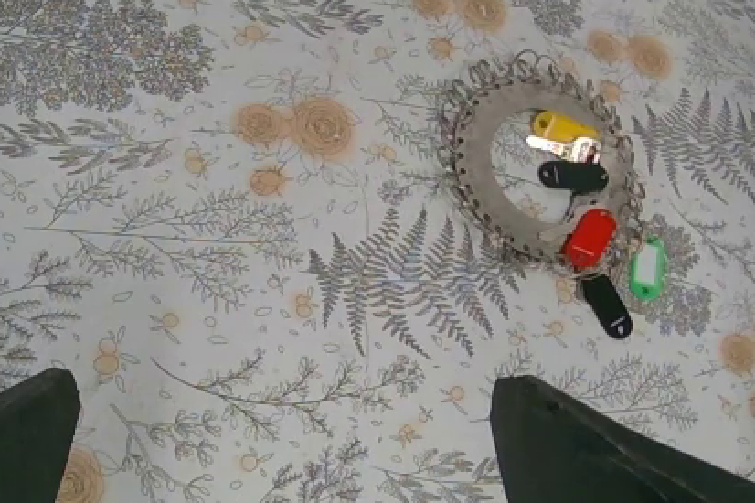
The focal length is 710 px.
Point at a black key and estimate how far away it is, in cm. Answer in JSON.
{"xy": [600, 295], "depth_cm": 47.4}
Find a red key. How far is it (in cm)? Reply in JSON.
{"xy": [584, 246], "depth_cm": 46.7}
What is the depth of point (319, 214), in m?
0.441
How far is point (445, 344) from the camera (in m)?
0.439
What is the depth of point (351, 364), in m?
0.419
